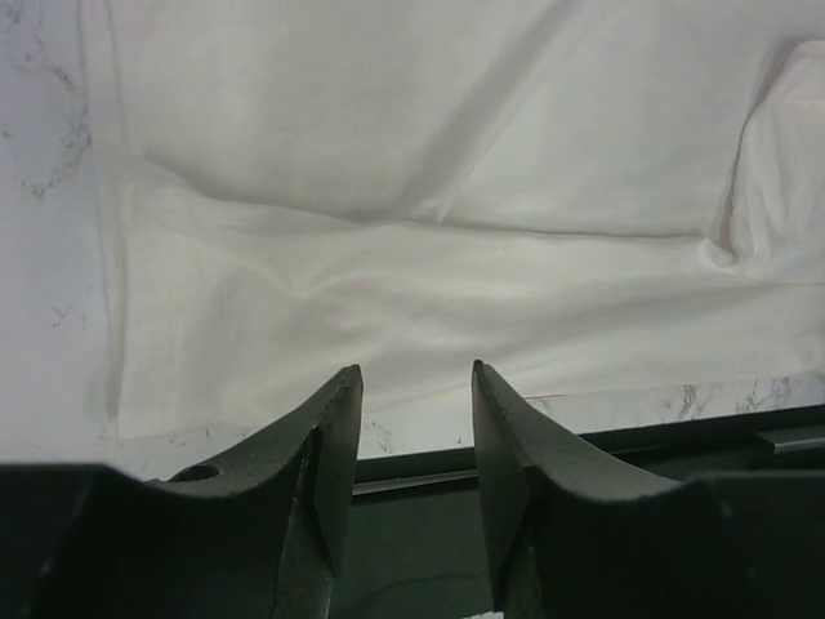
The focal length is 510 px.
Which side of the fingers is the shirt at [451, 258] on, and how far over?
right by 2.0 cm
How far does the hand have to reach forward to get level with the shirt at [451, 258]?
12.6 cm
